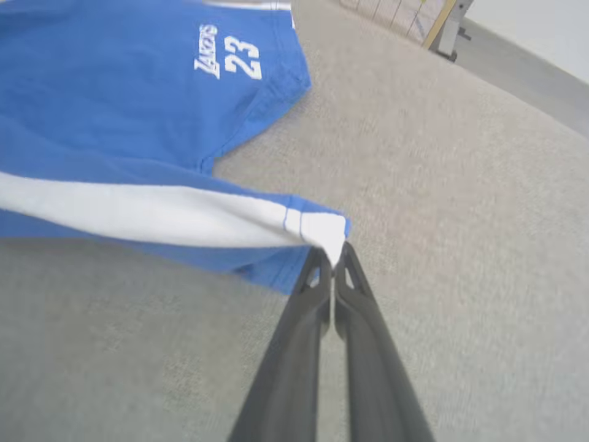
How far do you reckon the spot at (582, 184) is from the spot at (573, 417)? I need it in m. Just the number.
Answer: 0.228
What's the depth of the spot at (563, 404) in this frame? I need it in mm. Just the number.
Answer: 210
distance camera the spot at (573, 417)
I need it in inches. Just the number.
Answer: 8.2
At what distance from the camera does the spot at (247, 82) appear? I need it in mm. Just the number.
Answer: 251
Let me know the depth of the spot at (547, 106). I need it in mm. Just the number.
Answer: 845
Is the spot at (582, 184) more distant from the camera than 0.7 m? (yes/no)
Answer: No.
